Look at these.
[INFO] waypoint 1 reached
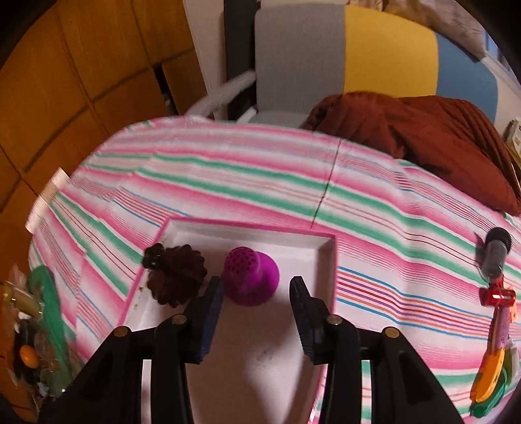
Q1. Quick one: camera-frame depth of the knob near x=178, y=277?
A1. 16.4 centimeters.

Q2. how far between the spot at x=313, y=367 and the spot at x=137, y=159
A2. ~47.1 centimeters

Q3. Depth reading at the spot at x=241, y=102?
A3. Depth: 86.2 centimeters.

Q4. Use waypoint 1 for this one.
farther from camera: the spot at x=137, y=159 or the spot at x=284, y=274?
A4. That would be the spot at x=137, y=159.

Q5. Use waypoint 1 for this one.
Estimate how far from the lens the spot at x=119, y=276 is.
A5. Close to 21.7 centimeters.

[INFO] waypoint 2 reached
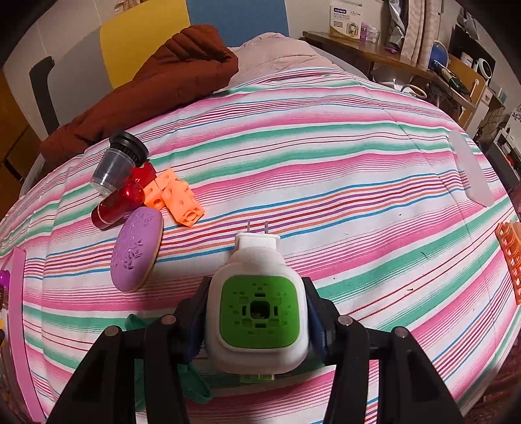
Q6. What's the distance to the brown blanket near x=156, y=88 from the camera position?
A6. That's 22.5 centimeters.

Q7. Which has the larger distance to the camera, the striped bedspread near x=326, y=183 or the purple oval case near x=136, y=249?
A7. The striped bedspread is more distant.

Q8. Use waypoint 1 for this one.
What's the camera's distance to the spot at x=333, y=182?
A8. 24.1 centimeters from the camera.

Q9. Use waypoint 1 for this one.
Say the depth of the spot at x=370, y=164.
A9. Depth: 25.3 centimeters.

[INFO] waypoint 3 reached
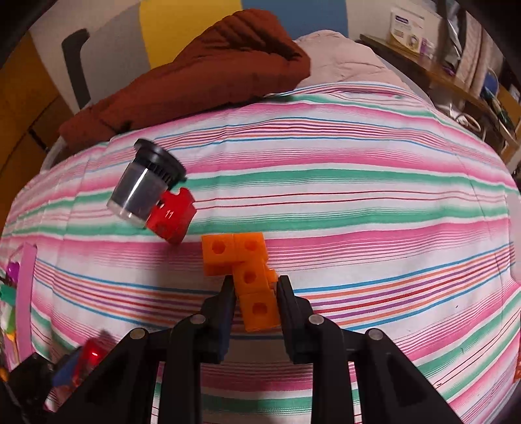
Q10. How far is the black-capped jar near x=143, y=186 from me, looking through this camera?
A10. Close to 14.0 centimeters.

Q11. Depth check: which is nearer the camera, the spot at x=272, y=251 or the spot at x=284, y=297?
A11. The nearer one is the spot at x=284, y=297.

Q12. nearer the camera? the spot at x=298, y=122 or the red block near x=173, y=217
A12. I'd say the red block near x=173, y=217.

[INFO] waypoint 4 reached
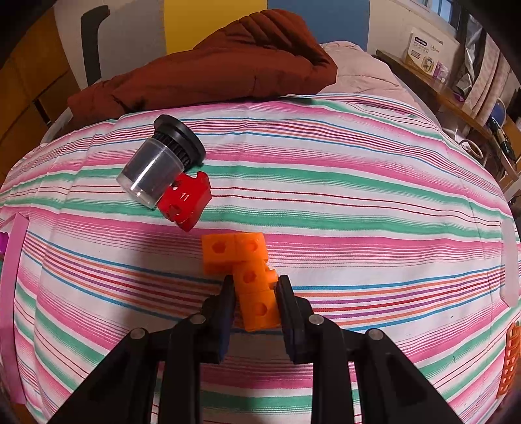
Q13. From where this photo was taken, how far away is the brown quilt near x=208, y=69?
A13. Roughly 18.8 centimeters from the viewpoint.

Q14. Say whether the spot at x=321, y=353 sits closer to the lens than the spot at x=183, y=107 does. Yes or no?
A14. yes

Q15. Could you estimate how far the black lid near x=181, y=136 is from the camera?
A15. Around 13.4 centimeters.

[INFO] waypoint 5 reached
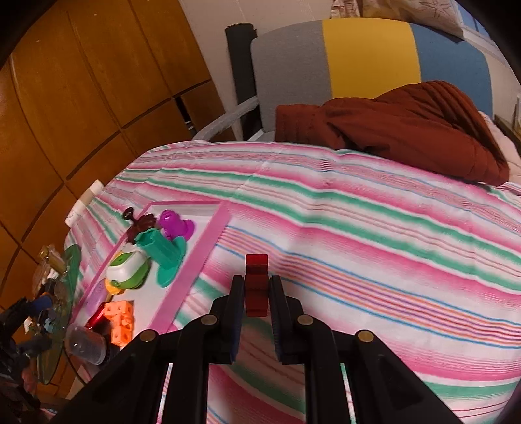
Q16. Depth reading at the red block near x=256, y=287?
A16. 11.9 centimeters.

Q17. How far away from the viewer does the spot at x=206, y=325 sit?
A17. The camera is 7.4 centimeters from the spot at x=206, y=325.

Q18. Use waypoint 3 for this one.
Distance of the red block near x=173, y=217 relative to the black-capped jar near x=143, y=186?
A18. Roughly 3.6 centimeters in a straight line.

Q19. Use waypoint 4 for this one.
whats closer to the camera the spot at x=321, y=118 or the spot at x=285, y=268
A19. The spot at x=285, y=268 is the nearer one.

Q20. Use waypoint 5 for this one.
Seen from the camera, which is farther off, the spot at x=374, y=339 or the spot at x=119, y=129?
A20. It's the spot at x=119, y=129.

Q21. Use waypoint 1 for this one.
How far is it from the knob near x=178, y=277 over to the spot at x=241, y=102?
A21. About 96.8 centimeters, straight-line.

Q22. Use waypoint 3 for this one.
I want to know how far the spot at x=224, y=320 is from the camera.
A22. The depth is 8.0 centimeters.

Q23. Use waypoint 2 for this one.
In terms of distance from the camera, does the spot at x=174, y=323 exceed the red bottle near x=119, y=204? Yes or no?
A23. no

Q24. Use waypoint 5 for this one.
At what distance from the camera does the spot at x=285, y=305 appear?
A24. Maybe 9.1 centimeters.

